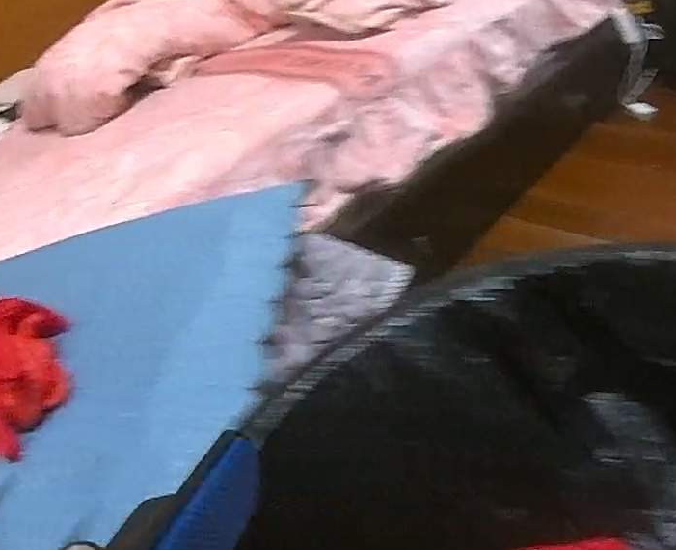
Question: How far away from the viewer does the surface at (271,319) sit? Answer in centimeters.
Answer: That's 38 centimeters.

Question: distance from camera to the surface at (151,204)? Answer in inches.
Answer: 29 inches.

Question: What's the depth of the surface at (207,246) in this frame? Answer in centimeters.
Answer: Depth: 46 centimeters.

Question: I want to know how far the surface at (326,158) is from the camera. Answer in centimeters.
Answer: Roughly 89 centimeters.

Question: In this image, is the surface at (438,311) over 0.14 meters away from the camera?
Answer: Yes.

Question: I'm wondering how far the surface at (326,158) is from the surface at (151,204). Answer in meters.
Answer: Around 0.29 meters.

